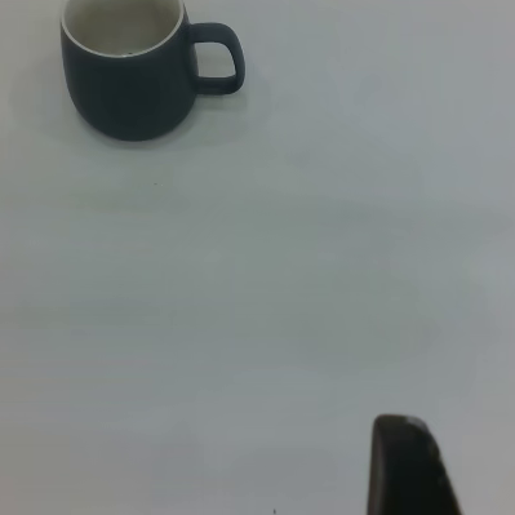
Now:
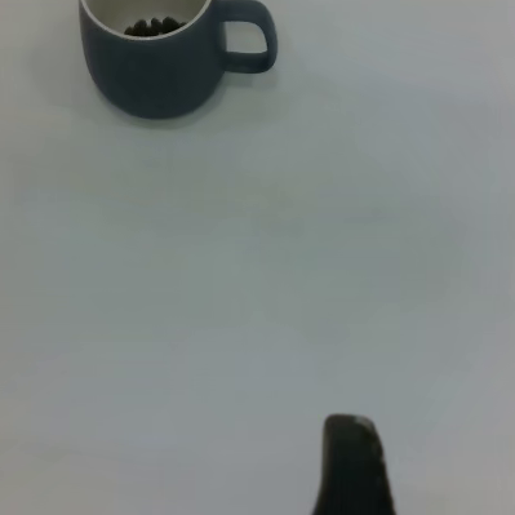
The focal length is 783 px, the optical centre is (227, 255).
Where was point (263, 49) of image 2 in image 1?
[232, 72]
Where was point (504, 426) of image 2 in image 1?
[480, 398]
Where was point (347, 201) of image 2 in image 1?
[318, 204]
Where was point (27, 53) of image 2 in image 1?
[12, 89]
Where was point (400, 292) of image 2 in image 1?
[373, 281]
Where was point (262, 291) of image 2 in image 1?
[243, 287]
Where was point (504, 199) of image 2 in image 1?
[462, 195]
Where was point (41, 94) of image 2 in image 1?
[27, 124]
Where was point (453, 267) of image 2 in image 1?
[421, 257]
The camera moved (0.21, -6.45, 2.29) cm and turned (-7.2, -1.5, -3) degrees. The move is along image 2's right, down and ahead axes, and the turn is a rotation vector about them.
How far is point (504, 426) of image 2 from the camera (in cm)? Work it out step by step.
Same point in image 1: (480, 398)
Lens distortion: small
With the camera's turn undone = (480, 398) rotated by (7.2, 1.5, 3) degrees = (493, 312)
Shift in y = 312 − 426 = -114 px
Pixels from centre = 312 − 255 = 57 px
Depth = (focal length × move down − pixels from centre × move ahead) ÷ shift = (783 × (-6.45) − 57 × 2.29) ÷ (-114) = (-5050.35 − 130.53) ÷ (-114) = -5180.88 ÷ (-114) = 45.4 cm
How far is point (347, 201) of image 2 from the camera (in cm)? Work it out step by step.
Same point in image 1: (318, 204)
Lens distortion: small
With the camera's turn undone = (318, 204) rotated by (7.2, 1.5, 3) degrees = (346, 109)
Shift in y = 109 − 201 = -92 px
Pixels from centre = 109 − 255 = -146 px
Depth = (focal length × move down − pixels from centre × move ahead) ÷ shift = (783 × (-6.45) − (-146) × 2.29) ÷ (-92) = (-5050.35 − (-334.34)) ÷ (-92) = -4716.01 ÷ (-92) = 51.3 cm
